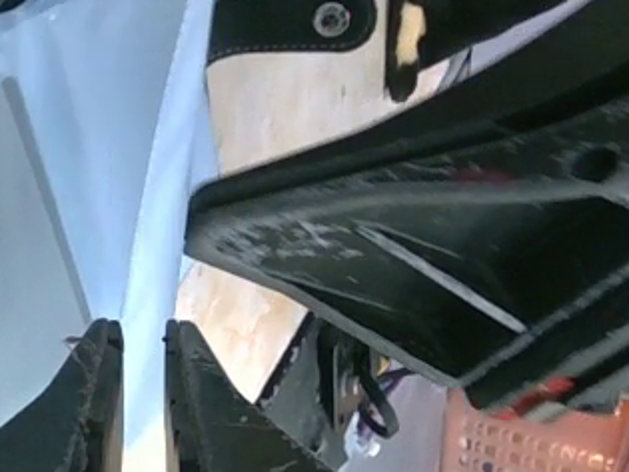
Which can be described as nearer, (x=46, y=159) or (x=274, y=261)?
(x=46, y=159)

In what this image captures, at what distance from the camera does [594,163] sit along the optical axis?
181 mm

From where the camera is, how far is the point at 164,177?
0.482 feet

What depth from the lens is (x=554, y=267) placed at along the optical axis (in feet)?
0.67

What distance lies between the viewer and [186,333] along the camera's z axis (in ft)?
0.45

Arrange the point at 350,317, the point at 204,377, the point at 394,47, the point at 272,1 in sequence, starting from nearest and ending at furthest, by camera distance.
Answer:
the point at 204,377 → the point at 350,317 → the point at 272,1 → the point at 394,47

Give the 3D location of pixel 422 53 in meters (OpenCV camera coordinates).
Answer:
(0.057, -0.101, 0.496)

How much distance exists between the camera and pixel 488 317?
21.2cm

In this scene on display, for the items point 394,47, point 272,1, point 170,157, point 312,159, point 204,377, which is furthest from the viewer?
point 394,47

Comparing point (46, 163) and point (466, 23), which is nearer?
point (46, 163)

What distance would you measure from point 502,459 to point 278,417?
0.85 metres

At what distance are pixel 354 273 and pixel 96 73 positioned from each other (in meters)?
0.07

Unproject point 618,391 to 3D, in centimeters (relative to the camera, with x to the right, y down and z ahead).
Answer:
(6.8, 3.5, 21.4)

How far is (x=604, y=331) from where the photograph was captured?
198 mm

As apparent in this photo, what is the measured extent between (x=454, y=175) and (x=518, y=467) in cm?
77.7

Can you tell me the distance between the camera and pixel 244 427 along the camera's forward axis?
98mm

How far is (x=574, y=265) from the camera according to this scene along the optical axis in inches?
7.90

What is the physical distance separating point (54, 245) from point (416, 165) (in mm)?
74

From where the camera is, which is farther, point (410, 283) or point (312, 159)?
point (410, 283)

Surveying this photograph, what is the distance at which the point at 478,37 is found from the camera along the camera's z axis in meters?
0.48

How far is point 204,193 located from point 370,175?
0.111 feet

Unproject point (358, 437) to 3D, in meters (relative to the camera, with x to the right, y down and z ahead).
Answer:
(0.023, 0.115, 0.510)

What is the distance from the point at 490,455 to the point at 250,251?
0.78 meters
